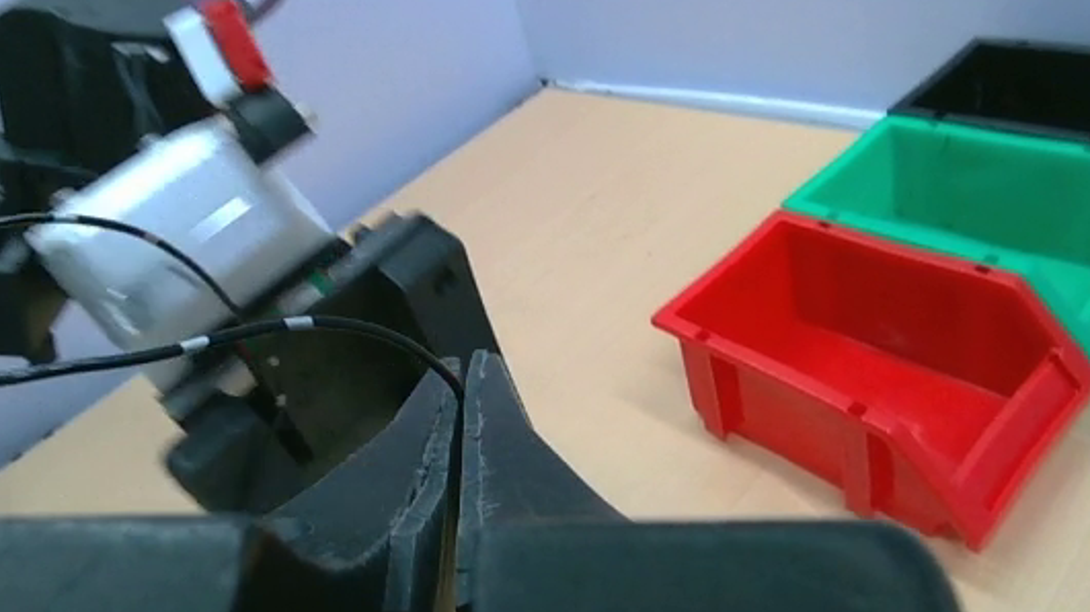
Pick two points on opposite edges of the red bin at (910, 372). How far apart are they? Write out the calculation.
Real size ~ 12.9 cm
Edge pixels: (809, 471), (930, 253)
Size in the image = sqrt((930 - 809)**2 + (471 - 253)**2) = 249 px
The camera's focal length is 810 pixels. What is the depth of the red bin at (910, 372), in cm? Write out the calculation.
Depth = focal length * real size / size in the image = 810 * 12.9 / 249 = 42.0 cm
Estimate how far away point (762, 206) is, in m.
0.63
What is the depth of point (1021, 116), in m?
0.56
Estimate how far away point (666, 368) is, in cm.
52.4
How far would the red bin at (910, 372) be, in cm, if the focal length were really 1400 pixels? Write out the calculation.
Depth = focal length * real size / size in the image = 1400 * 12.9 / 249 = 72.5 cm
